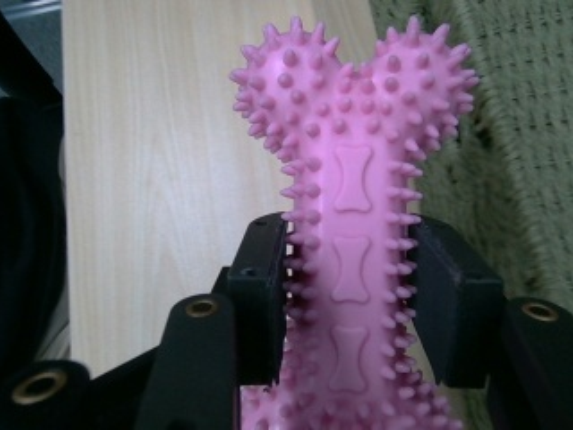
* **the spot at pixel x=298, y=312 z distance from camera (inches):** 3.1
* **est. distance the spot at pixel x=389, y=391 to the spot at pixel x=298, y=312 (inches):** 0.9
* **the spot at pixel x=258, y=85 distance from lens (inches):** 3.0
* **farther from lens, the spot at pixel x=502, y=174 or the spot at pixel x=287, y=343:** spot at pixel x=502, y=174
